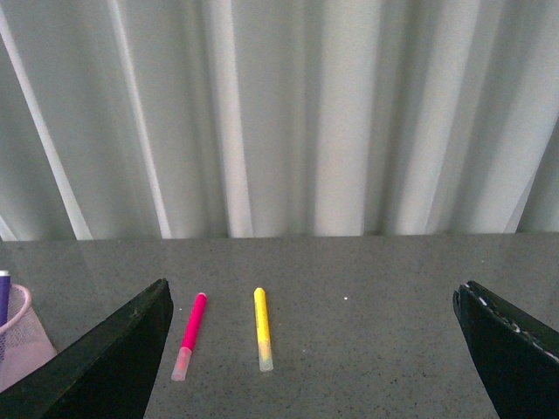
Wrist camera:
remaining TCP advance to the pink pen at x=191, y=333? Still 23cm.
Could you tell me the side and height adjustment to line the gripper up with the pink pen at x=191, y=333? Adjust 12cm left and 29cm down.
